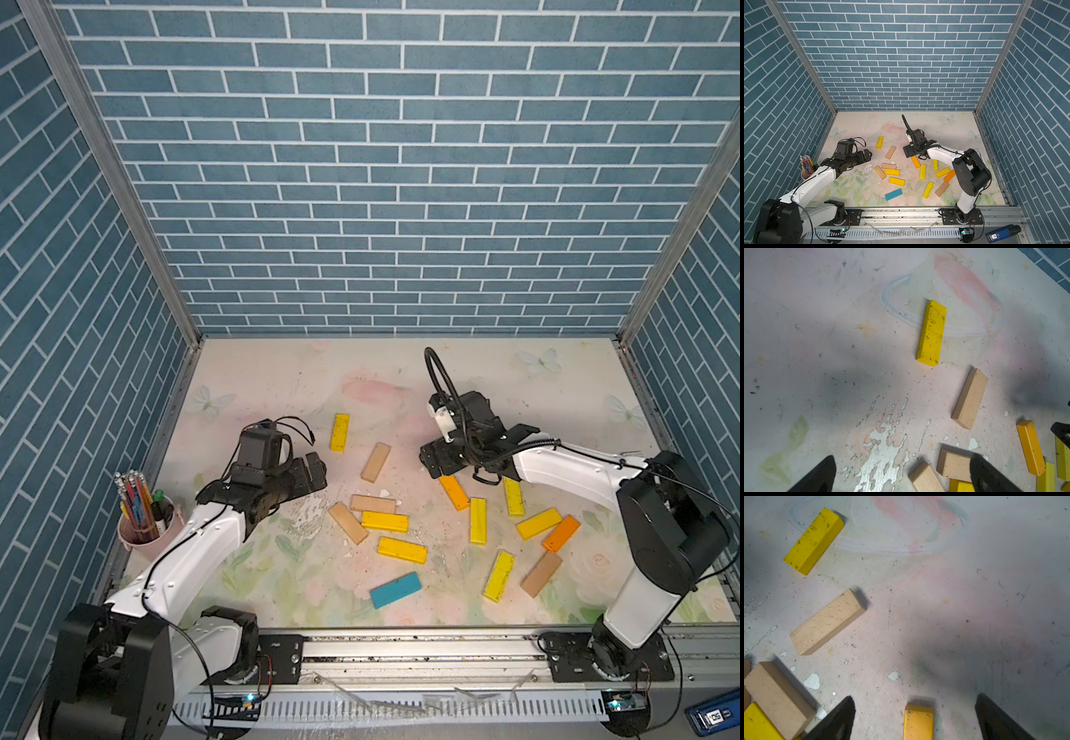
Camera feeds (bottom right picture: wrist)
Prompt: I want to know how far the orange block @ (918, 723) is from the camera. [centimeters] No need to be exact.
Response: 14 cm

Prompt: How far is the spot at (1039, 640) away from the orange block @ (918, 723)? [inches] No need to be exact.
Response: 6 in

